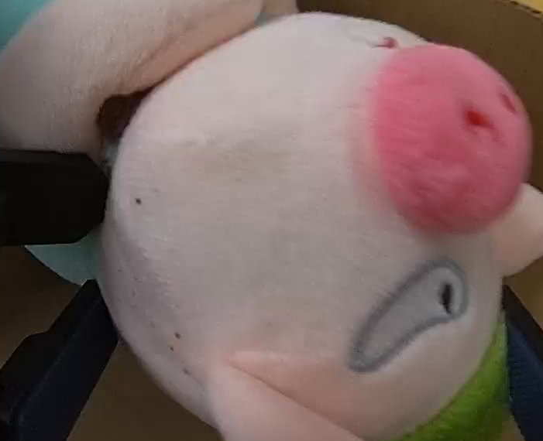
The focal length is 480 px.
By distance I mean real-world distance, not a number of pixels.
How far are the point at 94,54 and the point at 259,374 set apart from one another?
62 millimetres

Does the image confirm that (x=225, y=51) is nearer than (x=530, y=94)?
Yes

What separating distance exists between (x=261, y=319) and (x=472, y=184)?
0.120 feet

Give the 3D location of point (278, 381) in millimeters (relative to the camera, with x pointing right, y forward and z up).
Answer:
(1, 68, -24)

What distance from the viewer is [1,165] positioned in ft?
0.217

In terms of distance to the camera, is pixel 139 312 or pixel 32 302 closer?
pixel 139 312

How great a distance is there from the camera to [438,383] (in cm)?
7.5

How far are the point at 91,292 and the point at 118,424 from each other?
6.6 cm

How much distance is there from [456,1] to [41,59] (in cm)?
11.7

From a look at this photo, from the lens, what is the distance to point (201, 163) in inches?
2.84

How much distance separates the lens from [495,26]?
0.125 meters

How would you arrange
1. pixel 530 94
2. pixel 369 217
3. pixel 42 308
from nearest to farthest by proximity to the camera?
pixel 369 217 < pixel 530 94 < pixel 42 308

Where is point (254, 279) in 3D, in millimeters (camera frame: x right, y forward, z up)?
(-3, 70, -9)

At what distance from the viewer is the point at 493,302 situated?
0.084 m

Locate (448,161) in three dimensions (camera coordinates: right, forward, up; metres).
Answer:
(0.025, 0.063, 0.008)

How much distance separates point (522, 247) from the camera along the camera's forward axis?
11.8 centimetres

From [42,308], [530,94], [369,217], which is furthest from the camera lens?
[42,308]

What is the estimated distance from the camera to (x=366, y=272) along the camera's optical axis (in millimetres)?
66

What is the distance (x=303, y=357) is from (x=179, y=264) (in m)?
0.024

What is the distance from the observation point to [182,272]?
0.075m

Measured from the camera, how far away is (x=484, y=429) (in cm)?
8.8

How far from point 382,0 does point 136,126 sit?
3.98 inches

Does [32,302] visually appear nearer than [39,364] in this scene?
No
